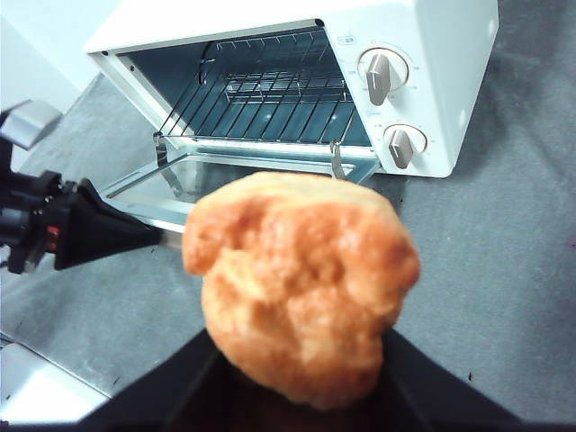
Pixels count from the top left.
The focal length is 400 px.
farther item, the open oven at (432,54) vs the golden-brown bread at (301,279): The open oven
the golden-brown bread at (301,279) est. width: 4.6 cm
